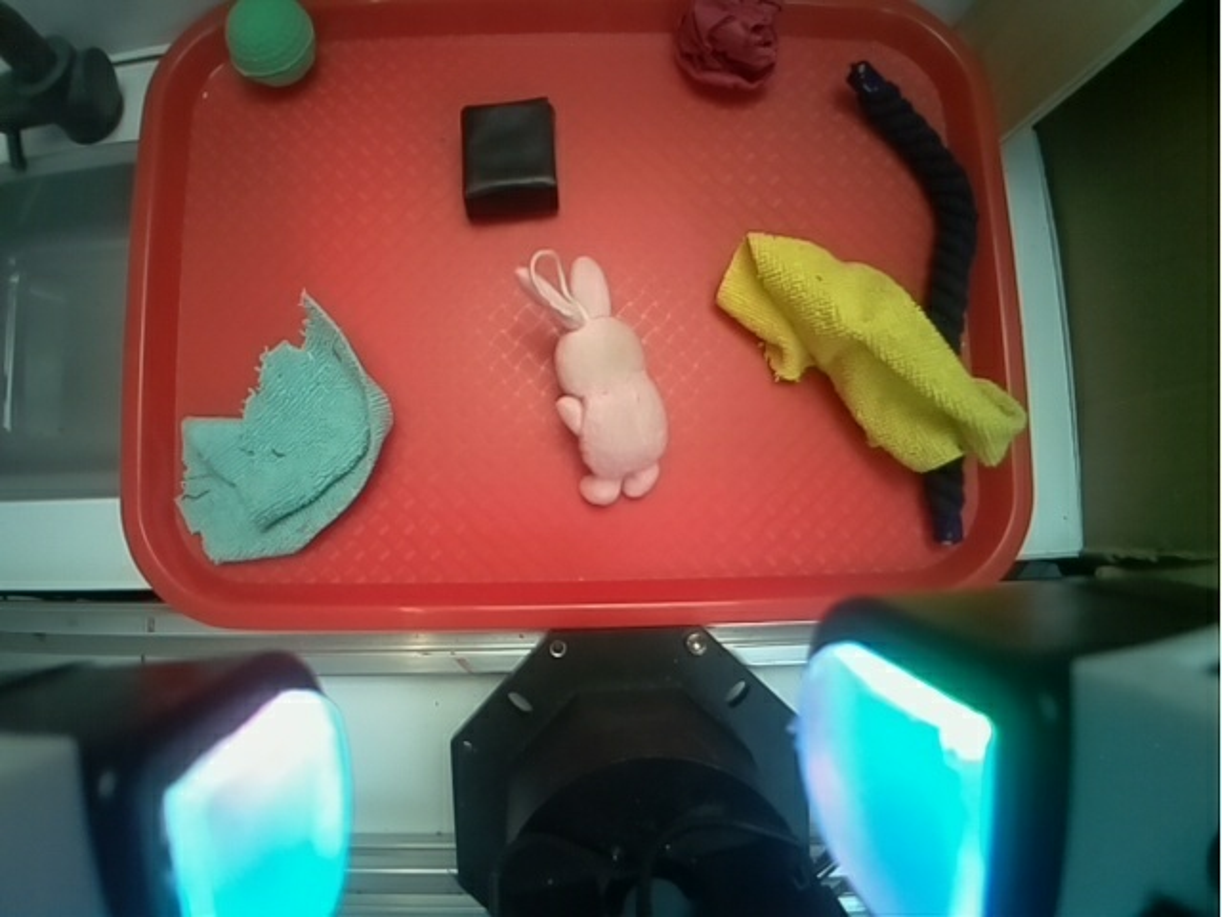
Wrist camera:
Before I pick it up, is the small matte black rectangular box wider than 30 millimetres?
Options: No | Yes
Yes
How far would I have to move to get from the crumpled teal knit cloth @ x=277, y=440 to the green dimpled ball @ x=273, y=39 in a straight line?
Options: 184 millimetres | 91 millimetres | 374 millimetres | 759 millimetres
184 millimetres
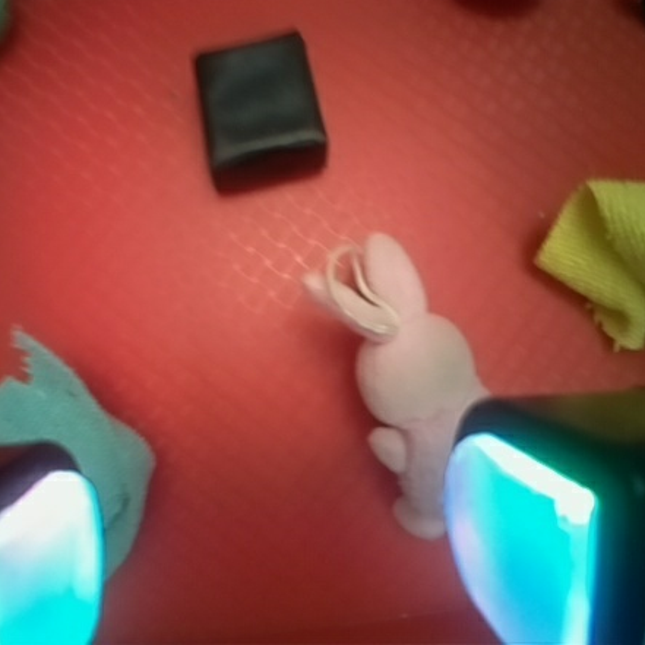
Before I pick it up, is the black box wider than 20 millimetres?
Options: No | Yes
Yes
